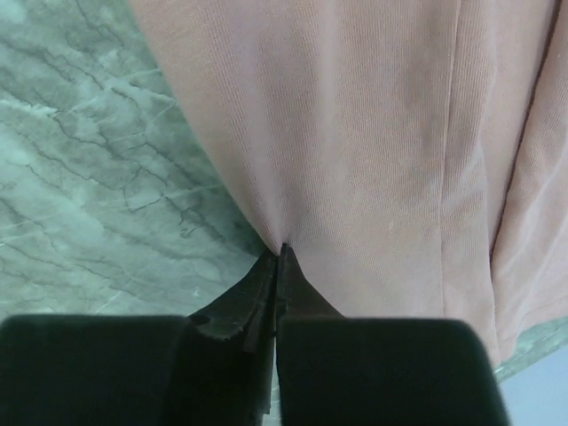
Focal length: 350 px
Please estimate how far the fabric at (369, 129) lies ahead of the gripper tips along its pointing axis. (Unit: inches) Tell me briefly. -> Approximately 1.0 inches.
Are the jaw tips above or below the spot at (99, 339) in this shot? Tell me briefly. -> In the shot, the jaw tips are above the spot at (99, 339).
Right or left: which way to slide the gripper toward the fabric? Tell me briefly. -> right
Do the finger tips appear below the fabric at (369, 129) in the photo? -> Yes.
